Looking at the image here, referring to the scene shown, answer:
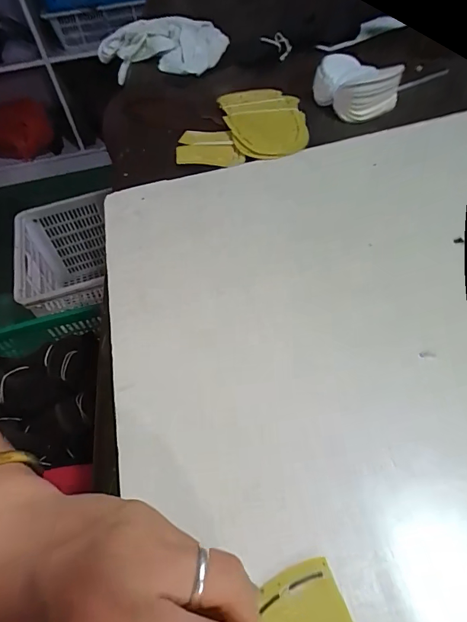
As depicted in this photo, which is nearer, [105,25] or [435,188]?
[435,188]

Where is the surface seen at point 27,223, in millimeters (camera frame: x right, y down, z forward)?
(-693, -294, 1259)

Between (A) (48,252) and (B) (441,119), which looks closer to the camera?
(B) (441,119)

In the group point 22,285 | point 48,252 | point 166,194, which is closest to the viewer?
point 166,194

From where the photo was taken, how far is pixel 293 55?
0.698m

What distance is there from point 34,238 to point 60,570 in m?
1.362

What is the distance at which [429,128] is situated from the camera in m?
0.449

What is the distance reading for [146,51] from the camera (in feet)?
2.445

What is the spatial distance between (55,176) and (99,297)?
51.49 inches

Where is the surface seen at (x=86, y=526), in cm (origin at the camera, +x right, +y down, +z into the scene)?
(-6.3, 9.1, 15.9)

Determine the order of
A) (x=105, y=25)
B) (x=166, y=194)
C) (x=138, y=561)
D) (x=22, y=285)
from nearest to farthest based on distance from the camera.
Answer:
(x=138, y=561) → (x=166, y=194) → (x=22, y=285) → (x=105, y=25)

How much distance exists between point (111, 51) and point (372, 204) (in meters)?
0.703

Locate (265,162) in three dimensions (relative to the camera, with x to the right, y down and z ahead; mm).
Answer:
(38, -177, 446)

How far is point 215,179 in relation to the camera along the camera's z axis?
438 millimetres

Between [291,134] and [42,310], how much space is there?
32.82 inches

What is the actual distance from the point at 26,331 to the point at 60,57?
151.8 cm

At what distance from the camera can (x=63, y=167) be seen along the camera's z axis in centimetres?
198.5

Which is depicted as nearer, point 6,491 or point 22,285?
point 6,491

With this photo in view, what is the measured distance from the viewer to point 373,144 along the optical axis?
44.7cm

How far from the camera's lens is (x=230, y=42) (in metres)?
0.737

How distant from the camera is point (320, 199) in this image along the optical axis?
18.76 inches

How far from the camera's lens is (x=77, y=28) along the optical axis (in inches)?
67.90

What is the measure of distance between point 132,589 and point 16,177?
232.0 centimetres
